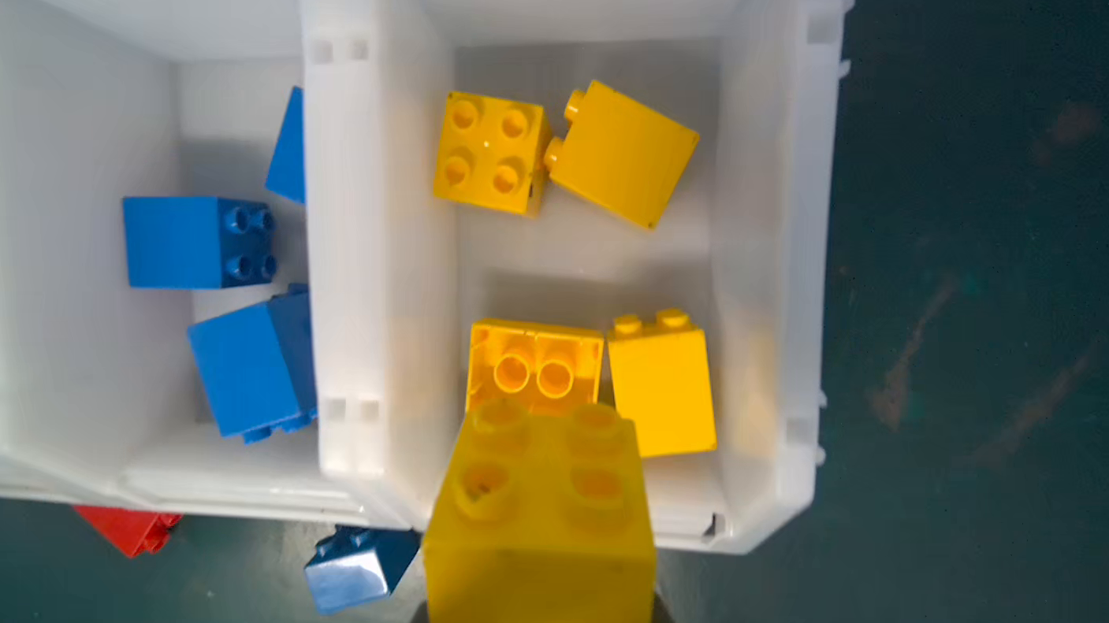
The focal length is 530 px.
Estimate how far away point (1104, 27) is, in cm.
18.0
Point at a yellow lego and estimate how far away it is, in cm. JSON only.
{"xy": [660, 372], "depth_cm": 17.8}
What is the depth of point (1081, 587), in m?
0.20
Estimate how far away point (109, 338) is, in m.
0.20
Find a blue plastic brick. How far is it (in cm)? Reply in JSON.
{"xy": [199, 240], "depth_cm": 19.3}
